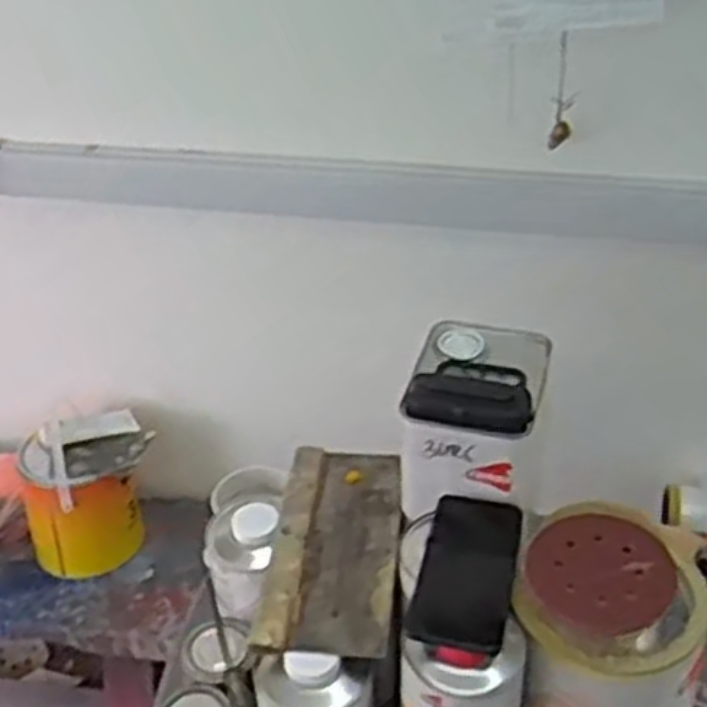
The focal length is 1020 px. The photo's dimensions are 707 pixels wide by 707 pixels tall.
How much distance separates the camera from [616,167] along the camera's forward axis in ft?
3.89

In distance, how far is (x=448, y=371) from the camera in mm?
1007

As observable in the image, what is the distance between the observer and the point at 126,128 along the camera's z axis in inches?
58.45

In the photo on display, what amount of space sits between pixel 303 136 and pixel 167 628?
69.6 centimetres

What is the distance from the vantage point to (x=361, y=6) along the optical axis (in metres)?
1.24

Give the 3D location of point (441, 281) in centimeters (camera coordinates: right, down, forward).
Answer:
(12.7, -10.5, 147.5)

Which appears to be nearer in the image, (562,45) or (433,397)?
(433,397)

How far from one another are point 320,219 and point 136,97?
0.32m

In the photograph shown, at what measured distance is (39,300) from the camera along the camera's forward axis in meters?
1.64

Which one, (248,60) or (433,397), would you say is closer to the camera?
(433,397)

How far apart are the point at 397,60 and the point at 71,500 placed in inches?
29.46

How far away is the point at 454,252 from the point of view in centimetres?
142.9

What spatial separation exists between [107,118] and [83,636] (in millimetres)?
734

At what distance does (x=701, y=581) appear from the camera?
910 millimetres

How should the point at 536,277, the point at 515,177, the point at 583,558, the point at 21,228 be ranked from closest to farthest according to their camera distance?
1. the point at 583,558
2. the point at 515,177
3. the point at 536,277
4. the point at 21,228

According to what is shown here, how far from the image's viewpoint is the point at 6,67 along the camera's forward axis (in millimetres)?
1458

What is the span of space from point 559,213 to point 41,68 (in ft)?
2.56

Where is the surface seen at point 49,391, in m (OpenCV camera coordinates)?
(-0.504, 0.062, 1.710)

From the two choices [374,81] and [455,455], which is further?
[374,81]

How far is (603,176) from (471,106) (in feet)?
0.57

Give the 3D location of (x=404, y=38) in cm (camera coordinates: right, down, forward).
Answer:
(6.3, -38.4, 121.7)

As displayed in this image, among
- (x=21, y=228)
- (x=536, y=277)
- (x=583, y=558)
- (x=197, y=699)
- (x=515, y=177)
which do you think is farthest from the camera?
(x=21, y=228)

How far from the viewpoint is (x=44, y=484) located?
1458 mm
